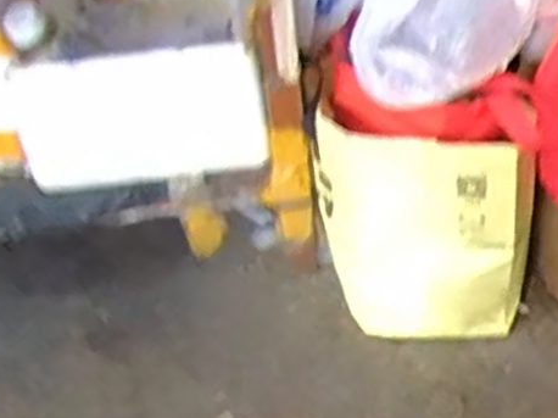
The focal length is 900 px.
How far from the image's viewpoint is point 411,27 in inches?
33.98

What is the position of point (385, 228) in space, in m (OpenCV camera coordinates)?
(0.112, 0.021, 0.948)

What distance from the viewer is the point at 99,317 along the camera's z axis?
1105 millimetres

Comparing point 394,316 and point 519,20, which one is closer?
point 519,20

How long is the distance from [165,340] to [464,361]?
1.152 feet

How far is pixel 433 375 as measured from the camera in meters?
0.991

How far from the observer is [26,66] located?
92.2 cm

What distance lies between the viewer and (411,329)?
3.314 ft

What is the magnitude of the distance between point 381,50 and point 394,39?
19 millimetres

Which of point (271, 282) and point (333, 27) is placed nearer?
point (333, 27)

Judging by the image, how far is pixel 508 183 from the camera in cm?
87.3

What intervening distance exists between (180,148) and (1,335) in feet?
1.181

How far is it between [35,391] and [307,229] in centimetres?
35.7

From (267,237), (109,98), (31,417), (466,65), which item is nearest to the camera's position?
(466,65)

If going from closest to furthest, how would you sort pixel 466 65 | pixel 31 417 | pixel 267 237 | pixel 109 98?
pixel 466 65
pixel 31 417
pixel 109 98
pixel 267 237

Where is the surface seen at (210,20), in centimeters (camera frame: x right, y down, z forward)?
(-8.8, -24.2, 118.2)

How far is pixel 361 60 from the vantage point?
2.878ft

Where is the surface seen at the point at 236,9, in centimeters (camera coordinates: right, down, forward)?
(-4.6, -22.2, 102.2)

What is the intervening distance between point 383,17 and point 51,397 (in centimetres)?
53.5

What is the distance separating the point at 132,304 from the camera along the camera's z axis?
1119 mm

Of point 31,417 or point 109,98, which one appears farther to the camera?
point 109,98

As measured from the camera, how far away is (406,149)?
898 mm

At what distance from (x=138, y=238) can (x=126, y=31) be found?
0.910ft
